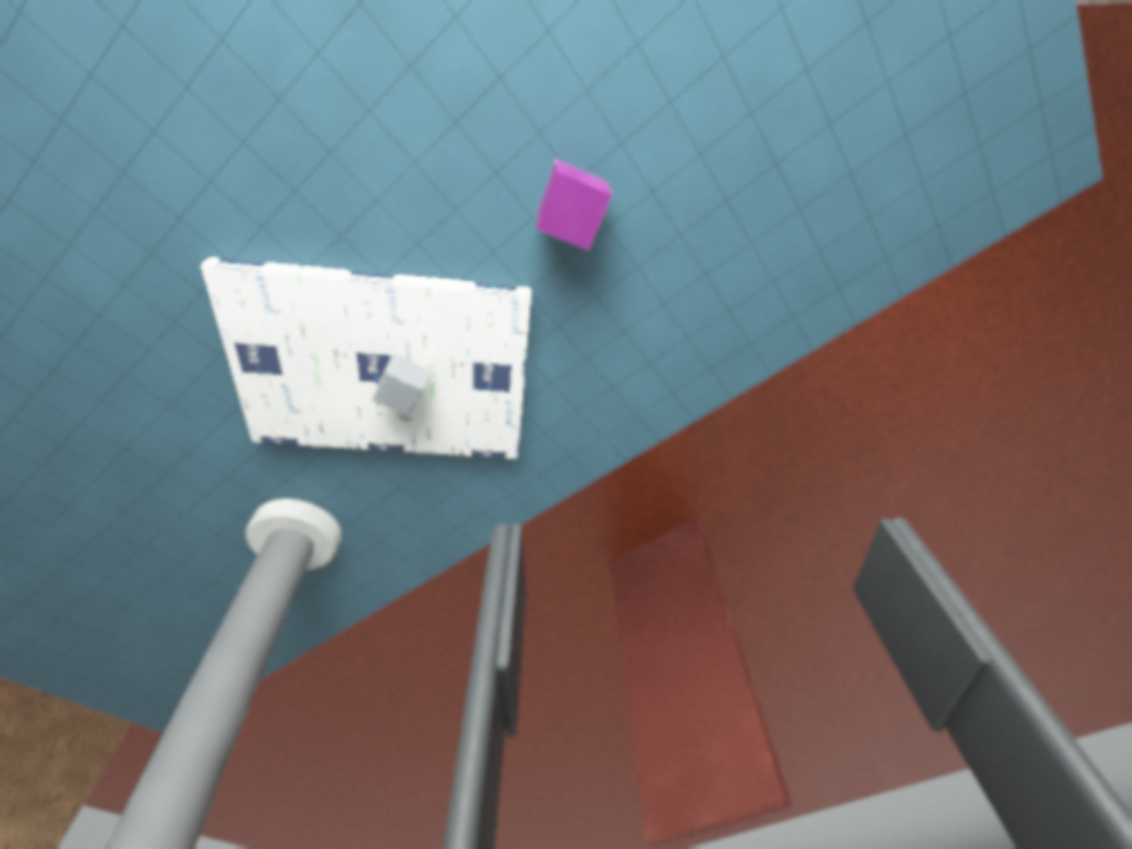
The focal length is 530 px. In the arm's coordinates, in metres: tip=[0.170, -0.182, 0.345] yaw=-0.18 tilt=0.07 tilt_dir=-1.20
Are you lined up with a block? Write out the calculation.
Block: pixel (573, 204)
Going straight down, the gripper lands at: (590, 203)
Offset right in the image ≈ -0.010 m
Offset up in the image ≈ 0.000 m
Image right, in the arm's axes = (cos(yaw), sin(yaw)) = (cos(-0.18), sin(-0.18)) = (0.984, -0.179)
Image up, in the arm's axes = (-sin(yaw), cos(yaw)) = (0.179, 0.984)
Move = offset right * image right + offset up * image up = -0.010 * (0.984, -0.179) + 0.000 * (0.179, 0.984) = (-0.010, 0.002) m
Goal = tip + move = (0.170, -0.182) + (-0.010, 0.002) = (0.160, -0.180) m
Distance to move = sqrt((-0.010)^2 + 0.002^2) = 0.010 m
Lined up (within 0.02 m)? 0.010 < 0.02, so yes
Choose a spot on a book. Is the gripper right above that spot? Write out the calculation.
Book: pixel (343, 343)
Going straight down, the gripper lands at: (590, 203)
Offset right in the image ≈ -0.197 m
Offset up in the image ≈ -0.110 m
Image right, in the arm's axes = (cos(yaw), sin(yaw)) = (cos(-0.18), sin(-0.18)) = (0.984, -0.179)
Image up, in the arm's axes = (-sin(yaw), cos(yaw)) = (0.179, 0.984)
Move = offset right * image right + offset up * image up = -0.197 * (0.984, -0.179) + (-0.110) * (0.179, 0.984) = (-0.214, -0.073) m
Goal = tip + move = (0.170, -0.182) + (-0.214, -0.073) = (-0.044, -0.255) m
Distance to move = sqrt((-0.214)^2 + (-0.073)^2) = 0.226 m
Lined up (within 0.02 m)? 0.226 >= 0.02, so no
